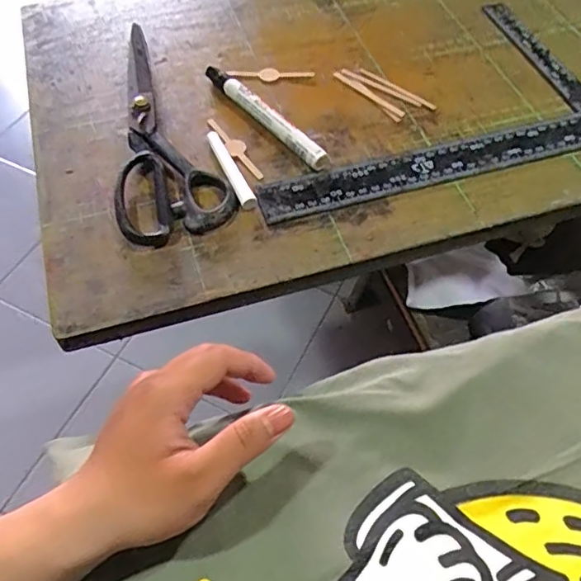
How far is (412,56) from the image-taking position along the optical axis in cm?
52.6

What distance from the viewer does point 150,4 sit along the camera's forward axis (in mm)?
581

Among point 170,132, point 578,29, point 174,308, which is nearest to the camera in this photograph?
point 174,308

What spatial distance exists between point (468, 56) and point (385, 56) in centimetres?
7.9

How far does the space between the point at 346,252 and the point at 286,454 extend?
0.15 m

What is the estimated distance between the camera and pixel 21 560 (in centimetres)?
24.6

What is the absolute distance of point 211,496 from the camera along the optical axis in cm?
25.3

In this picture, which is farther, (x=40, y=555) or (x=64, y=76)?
(x=64, y=76)

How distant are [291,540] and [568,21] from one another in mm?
559

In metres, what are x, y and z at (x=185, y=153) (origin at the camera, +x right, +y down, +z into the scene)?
(-0.083, -0.108, 0.446)

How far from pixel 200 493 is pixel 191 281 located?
16.7cm

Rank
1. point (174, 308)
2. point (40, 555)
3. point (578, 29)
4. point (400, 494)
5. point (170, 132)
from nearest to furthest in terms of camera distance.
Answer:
point (40, 555) < point (400, 494) < point (174, 308) < point (170, 132) < point (578, 29)

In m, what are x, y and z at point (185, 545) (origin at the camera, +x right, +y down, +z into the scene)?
(-0.053, 0.129, 0.286)

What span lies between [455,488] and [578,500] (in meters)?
0.07

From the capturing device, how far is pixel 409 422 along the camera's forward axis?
317 millimetres

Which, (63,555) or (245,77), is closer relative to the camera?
(63,555)

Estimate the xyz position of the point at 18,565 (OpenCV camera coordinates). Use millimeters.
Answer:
(-118, 119, 245)

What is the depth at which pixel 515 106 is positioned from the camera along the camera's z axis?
0.49 m

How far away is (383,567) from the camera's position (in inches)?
11.07

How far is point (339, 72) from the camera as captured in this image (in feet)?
1.70

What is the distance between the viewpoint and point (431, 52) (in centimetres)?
53.2

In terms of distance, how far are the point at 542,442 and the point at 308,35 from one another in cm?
43.0

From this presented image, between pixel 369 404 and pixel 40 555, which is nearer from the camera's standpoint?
pixel 40 555
